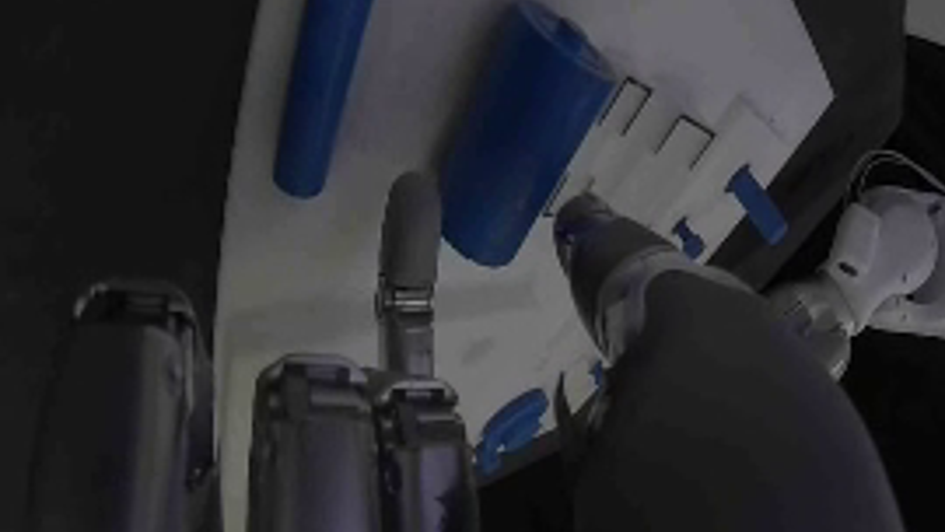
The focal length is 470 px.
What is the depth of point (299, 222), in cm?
13.9
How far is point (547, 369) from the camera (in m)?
0.344
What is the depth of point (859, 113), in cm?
36.6
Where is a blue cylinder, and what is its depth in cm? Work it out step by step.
Position in the image: (540, 92)
Endpoints: (467, 112), (570, 164)
Span in the image = sqrt((570 - 467)^2 + (164 - 112)^2) = 115 px
Actual span ≈ 3.1 cm
Distance = focal length * actual span / span in the image = 470 * 3.1 / 115 = 12.7 cm
